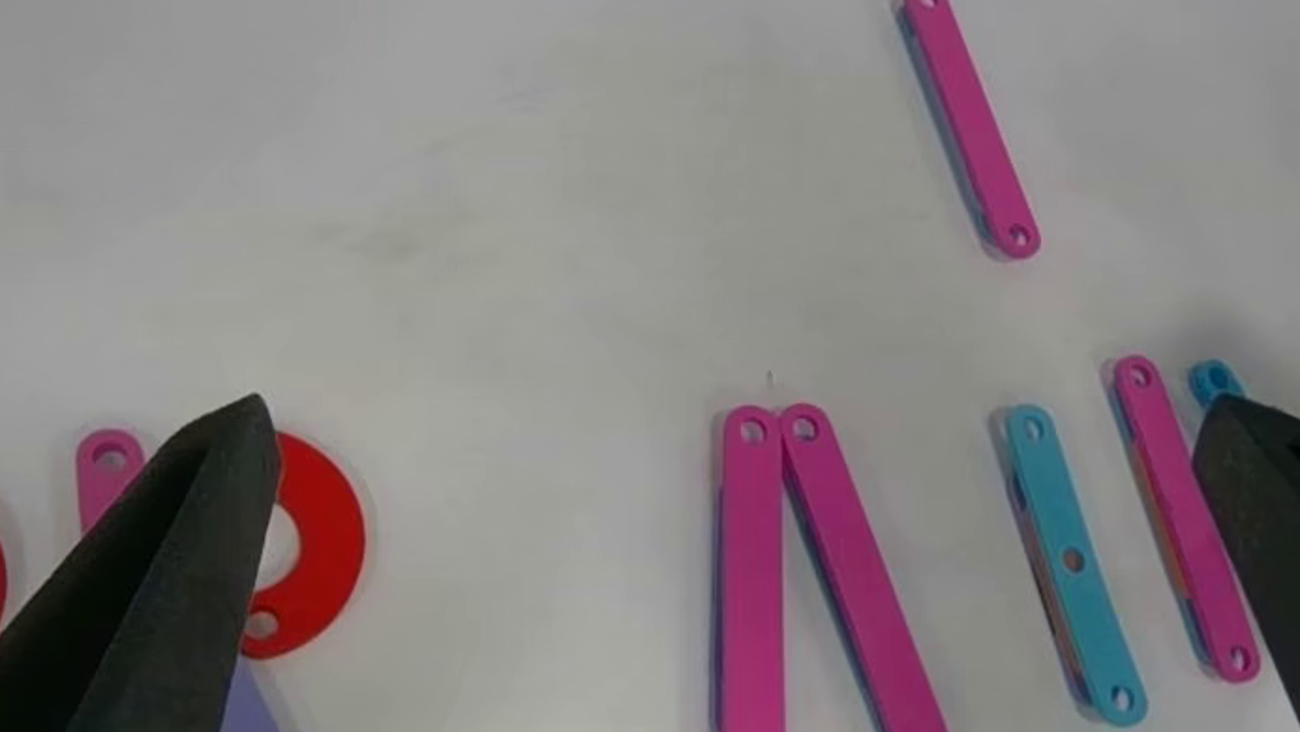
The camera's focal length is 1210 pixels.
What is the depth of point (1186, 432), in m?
0.473
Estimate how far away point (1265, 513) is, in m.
0.110
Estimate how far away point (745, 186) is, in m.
0.450
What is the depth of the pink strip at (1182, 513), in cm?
45.5
